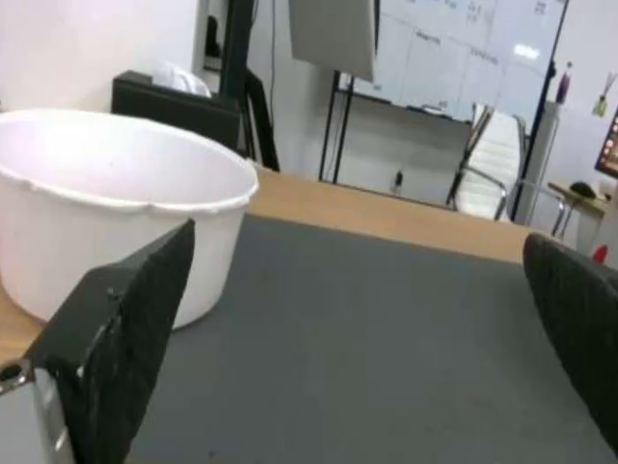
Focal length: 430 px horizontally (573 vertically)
### Is the distance from the camera to the surface at (509, 163) smaller than the distance from the camera to the bowl at (113, 202)? (Y/N)
N

### Is the surface at (617, 414) more remote from the camera than the surface at (215, 173)? (Y/N)
N

### Tell me which of the surface at (350, 61) and the surface at (54, 451) sits nearer to the lens. Reply in plain English.
Between the surface at (350, 61) and the surface at (54, 451), the one more in the foreground is the surface at (54, 451).

### For the surface at (23, 100) and the surface at (587, 155), which is farther from the camera? Reply in plain English.
Comparing the surface at (587, 155) and the surface at (23, 100), the more distant object is the surface at (587, 155).

### Tell me how far it is between the bowl at (113, 202) and the surface at (350, 61). In mm, please. Reply in plain English.
The real-world distance between the bowl at (113, 202) and the surface at (350, 61) is approximately 1713 mm.

